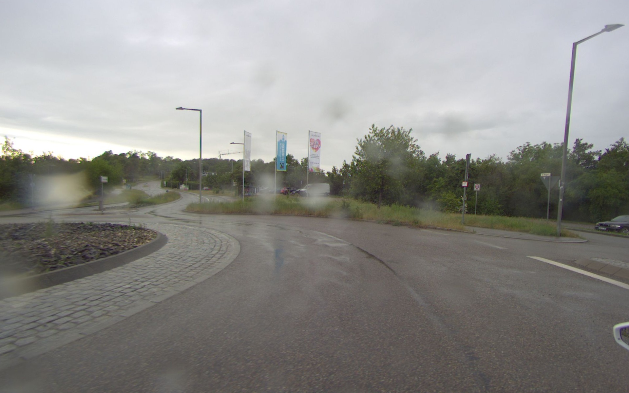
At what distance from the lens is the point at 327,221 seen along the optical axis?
14.5m

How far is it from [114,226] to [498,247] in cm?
1162

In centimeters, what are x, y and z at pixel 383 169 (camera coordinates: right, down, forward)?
(590, -251, 2860)

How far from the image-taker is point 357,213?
17212mm

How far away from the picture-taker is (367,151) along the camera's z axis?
1047 inches

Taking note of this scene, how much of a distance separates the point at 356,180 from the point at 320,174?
23.4 meters

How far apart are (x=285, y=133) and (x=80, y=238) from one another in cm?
2897

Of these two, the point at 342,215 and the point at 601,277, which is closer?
the point at 601,277

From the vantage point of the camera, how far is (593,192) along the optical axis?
34.8 meters

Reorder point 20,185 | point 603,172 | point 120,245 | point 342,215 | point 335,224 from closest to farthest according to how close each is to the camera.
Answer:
point 120,245 < point 335,224 < point 342,215 < point 603,172 < point 20,185

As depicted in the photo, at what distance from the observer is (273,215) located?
1754 cm

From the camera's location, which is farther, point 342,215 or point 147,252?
point 342,215

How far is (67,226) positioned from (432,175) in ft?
161

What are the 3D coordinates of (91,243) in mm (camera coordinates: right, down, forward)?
(-4770, 907, 6830)

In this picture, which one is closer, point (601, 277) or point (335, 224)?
point (601, 277)

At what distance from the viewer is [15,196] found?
34.8 metres

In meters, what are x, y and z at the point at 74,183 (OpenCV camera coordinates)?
(-38.45, -2.35, 51.19)

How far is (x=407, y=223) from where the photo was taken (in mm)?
14057

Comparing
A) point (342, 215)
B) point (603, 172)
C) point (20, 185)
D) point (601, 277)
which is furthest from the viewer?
point (20, 185)

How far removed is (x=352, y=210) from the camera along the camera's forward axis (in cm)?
1746

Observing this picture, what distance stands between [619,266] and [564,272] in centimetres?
144

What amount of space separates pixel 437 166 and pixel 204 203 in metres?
41.7

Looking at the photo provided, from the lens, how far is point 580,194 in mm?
38677
